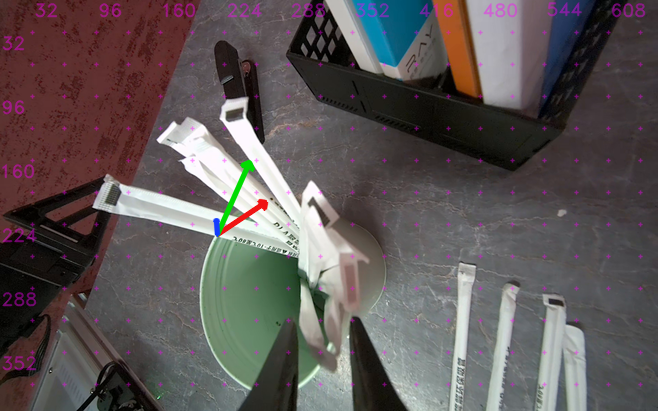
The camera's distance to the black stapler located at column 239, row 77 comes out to 346 millimeters.
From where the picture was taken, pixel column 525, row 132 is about 170 millimeters away.
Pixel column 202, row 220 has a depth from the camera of 142 millimeters.
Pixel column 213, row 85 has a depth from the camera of 428 millimeters.
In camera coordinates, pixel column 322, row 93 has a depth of 299 millimeters.
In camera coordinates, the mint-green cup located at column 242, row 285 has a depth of 188 millimeters.
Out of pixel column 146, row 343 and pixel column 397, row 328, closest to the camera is pixel column 397, row 328.
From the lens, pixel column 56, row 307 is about 479 millimeters away.
